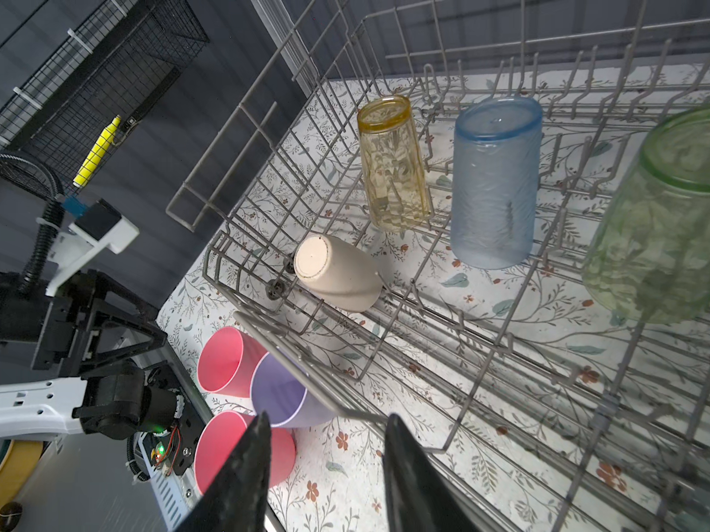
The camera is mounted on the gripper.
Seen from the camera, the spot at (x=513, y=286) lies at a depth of 14.4 in.
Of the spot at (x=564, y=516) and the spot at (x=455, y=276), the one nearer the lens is the spot at (x=564, y=516).
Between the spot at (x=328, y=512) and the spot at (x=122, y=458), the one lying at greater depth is the spot at (x=122, y=458).
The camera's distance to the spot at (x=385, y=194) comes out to 14.5 in.
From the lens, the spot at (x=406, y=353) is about 13.7 in away.
